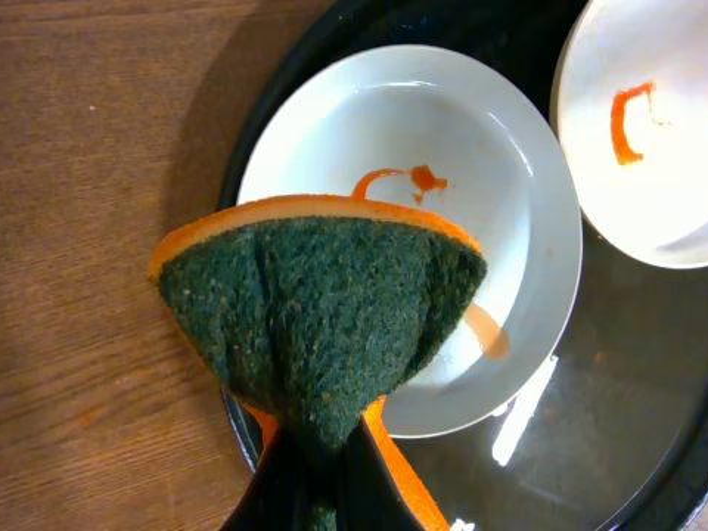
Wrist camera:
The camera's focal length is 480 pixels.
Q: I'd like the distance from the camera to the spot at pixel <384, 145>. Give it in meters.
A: The spot at pixel <384, 145> is at a depth of 0.234 meters.
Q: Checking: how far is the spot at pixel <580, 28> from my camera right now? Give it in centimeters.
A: The spot at pixel <580, 28> lies at roughly 25.3 centimeters from the camera.
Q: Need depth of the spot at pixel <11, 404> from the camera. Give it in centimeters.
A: The depth of the spot at pixel <11, 404> is 19.0 centimeters.
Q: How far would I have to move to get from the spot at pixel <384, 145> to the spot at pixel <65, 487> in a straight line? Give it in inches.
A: The real-world distance between the spot at pixel <384, 145> and the spot at pixel <65, 487> is approximately 8.3 inches.
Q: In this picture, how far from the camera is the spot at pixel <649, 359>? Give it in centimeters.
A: The z-distance from the camera to the spot at pixel <649, 359> is 31.8 centimeters.
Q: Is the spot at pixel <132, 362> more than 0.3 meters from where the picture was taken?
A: no
